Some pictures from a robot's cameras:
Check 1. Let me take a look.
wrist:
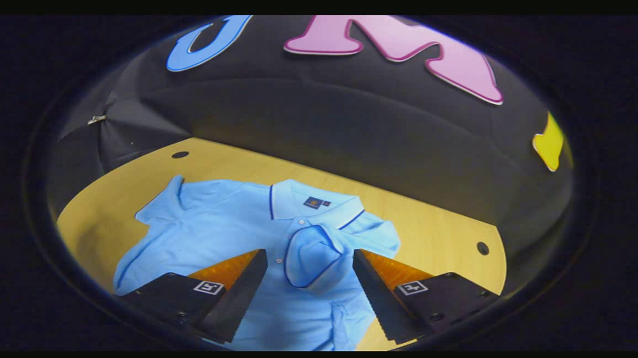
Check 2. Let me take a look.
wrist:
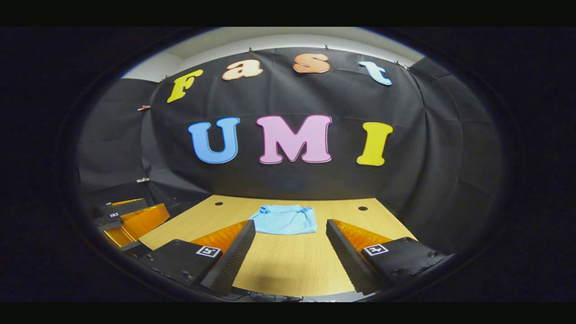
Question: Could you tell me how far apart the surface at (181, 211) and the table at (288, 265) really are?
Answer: 87.4 cm

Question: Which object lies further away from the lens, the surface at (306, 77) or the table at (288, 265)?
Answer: the surface at (306, 77)

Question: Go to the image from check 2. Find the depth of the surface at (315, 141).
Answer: 65.1 cm

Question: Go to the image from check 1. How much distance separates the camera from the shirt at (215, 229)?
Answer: 20.8 cm

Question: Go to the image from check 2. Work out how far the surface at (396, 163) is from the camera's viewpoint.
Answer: 64.5 cm

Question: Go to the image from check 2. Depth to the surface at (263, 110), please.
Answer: 61.4 cm

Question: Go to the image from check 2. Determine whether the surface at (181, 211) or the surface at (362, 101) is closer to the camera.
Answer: the surface at (362, 101)

